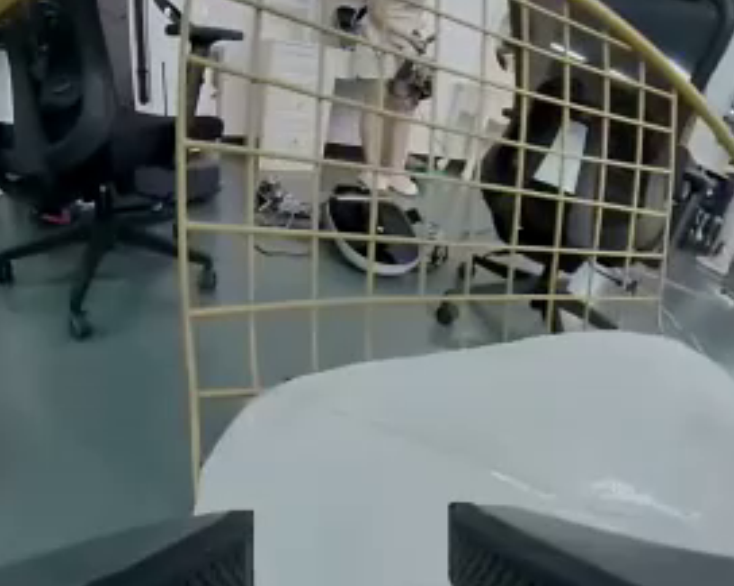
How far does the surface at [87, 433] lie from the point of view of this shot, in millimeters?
616 millimeters from the camera.
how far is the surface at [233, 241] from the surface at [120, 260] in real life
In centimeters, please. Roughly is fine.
~39 centimeters
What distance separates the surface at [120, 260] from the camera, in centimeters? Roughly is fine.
That's 115 centimeters.
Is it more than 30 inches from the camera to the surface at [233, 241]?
Yes
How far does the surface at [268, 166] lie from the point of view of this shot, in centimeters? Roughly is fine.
About 232 centimeters.
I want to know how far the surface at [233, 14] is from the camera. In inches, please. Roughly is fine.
About 84 inches.
